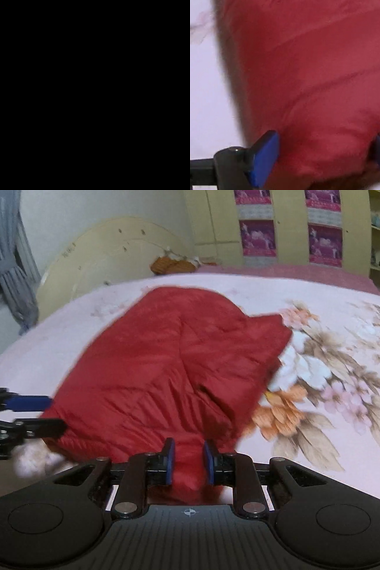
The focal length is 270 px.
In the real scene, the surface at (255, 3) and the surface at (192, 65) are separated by 8 centimeters, point to point.
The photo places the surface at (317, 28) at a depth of 18 centimeters.
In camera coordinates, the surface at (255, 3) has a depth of 21 centimeters.
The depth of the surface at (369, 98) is 13 centimeters.
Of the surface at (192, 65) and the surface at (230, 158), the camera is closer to the surface at (230, 158).
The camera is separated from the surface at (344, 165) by 12 centimeters.
